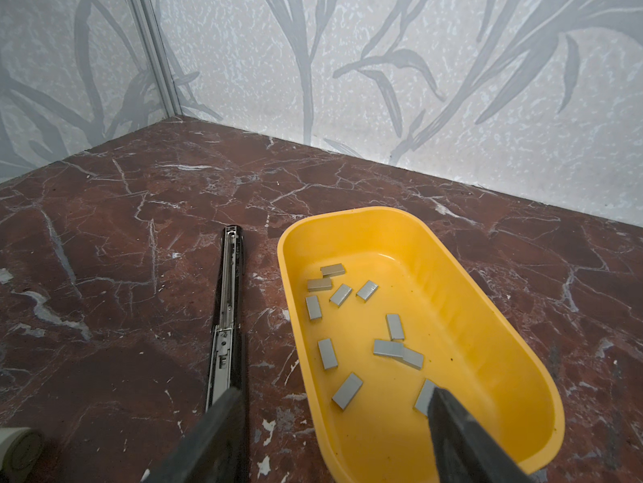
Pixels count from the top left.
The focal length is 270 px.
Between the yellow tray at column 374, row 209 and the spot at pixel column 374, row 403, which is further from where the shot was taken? the yellow tray at column 374, row 209
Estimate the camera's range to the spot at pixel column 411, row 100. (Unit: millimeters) 505 millimeters
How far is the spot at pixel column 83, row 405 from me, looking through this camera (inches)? 9 inches
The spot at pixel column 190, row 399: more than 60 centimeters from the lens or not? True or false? false
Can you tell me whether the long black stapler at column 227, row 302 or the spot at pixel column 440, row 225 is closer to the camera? the long black stapler at column 227, row 302
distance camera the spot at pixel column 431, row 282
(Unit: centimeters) 29 centimeters
